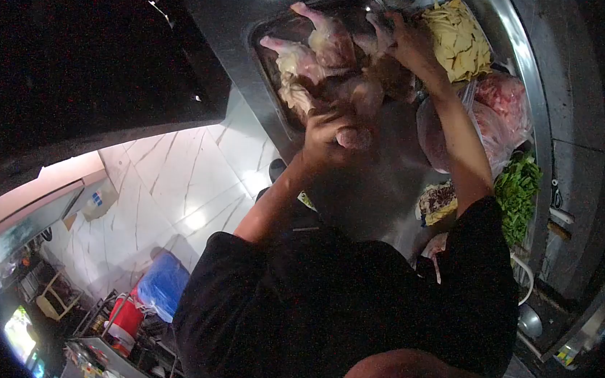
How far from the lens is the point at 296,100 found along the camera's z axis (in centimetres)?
34.1

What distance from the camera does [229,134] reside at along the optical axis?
3.947 feet

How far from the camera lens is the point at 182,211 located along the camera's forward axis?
1.345 m

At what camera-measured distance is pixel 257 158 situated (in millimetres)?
1267

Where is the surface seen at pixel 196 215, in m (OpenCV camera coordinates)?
(-0.709, 0.186, 1.359)

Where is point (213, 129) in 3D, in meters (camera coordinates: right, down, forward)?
(-0.519, -0.339, 1.180)

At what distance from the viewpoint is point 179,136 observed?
116.8 cm

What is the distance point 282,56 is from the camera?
370 mm

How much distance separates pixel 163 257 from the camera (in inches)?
53.60

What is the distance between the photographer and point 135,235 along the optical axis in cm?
143.5

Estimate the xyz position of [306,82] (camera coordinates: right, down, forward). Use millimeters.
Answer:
(7, -199, 384)

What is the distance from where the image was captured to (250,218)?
36.6cm
